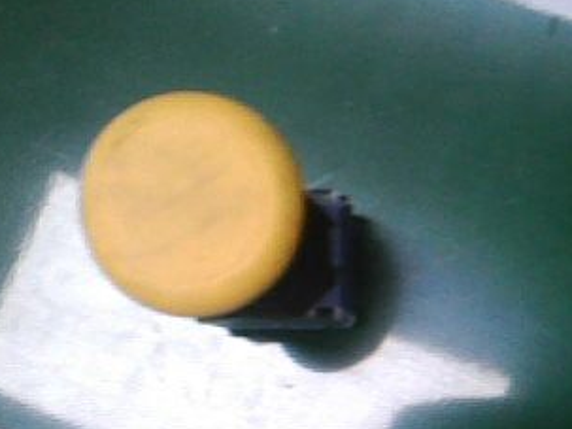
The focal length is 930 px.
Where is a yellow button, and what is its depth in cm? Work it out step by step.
Pixel: (193, 188)
Edge pixels: (192, 93), (192, 314)
Size in the image = 314 - 93 = 221 px
Physical size ≈ 3.3 cm
Distance = focal length × physical size / size in the image = 930 × 3.3 / 221 = 13.9 cm
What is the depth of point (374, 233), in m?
0.227
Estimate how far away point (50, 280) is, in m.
0.234
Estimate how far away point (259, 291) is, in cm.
13.8
